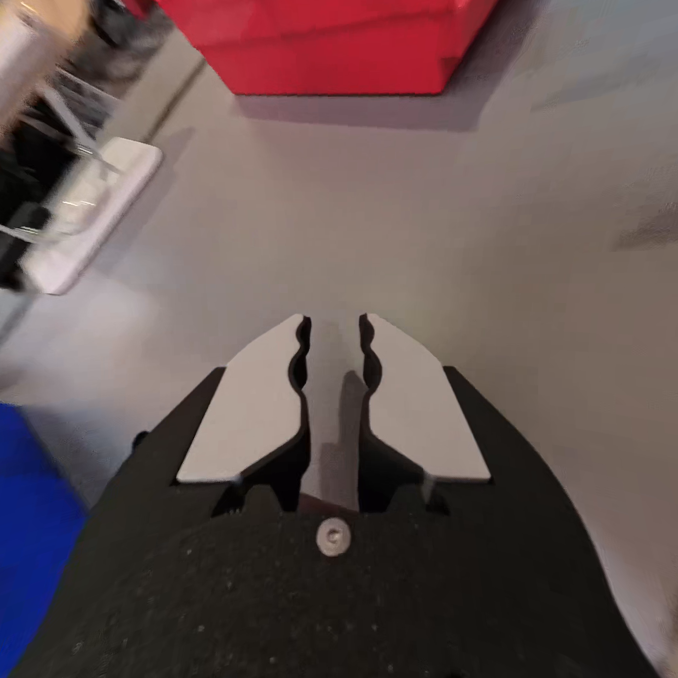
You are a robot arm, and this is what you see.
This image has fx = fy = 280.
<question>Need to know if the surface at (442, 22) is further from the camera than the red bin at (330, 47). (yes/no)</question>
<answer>no</answer>
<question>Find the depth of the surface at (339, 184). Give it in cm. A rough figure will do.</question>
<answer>approximately 23 cm</answer>
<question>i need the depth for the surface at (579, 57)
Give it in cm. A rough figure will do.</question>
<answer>approximately 18 cm</answer>
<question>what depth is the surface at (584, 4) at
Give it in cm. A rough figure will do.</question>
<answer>approximately 19 cm</answer>
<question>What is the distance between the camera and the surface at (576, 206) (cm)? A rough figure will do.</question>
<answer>approximately 16 cm</answer>
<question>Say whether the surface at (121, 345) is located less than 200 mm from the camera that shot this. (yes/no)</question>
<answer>no</answer>
